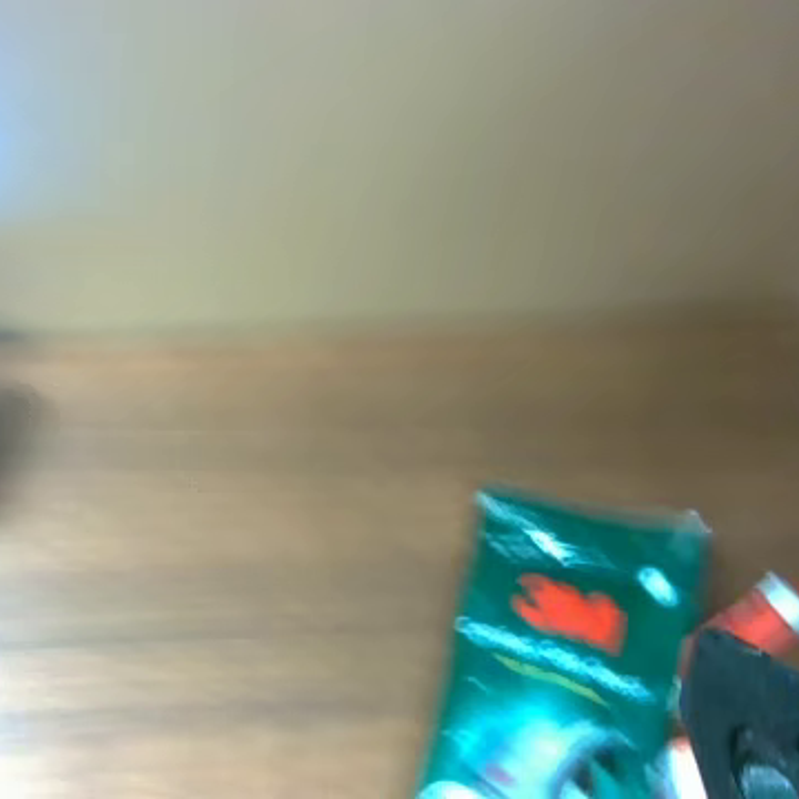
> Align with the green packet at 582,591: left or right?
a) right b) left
a) right
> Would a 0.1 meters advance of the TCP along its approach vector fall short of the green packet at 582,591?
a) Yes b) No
a) Yes
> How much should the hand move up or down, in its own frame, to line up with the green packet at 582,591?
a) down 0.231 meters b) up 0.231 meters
a) down 0.231 meters
